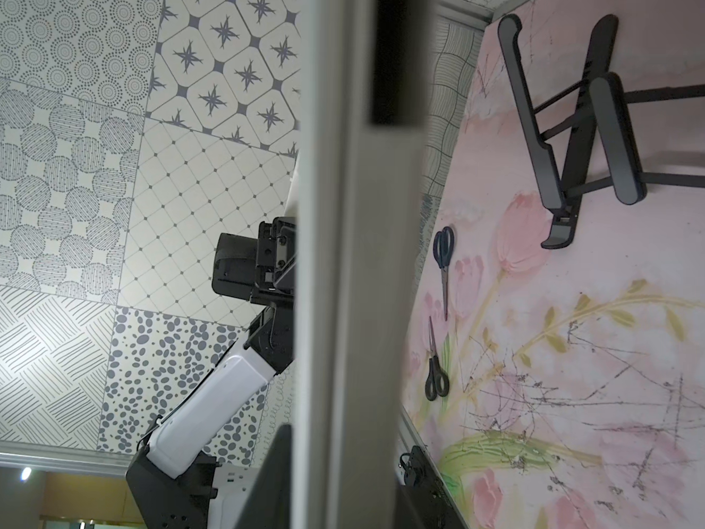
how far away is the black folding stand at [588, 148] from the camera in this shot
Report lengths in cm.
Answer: The black folding stand at [588, 148] sits about 42.4 cm away.
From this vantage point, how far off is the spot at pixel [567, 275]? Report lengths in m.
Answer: Looks like 0.432 m.
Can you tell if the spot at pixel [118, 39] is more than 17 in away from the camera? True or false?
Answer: True
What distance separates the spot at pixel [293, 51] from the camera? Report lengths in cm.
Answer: Approximately 65.4 cm.
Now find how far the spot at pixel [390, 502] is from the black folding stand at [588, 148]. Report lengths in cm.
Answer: approx 47.5 cm
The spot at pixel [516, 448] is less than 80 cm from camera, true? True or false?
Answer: True
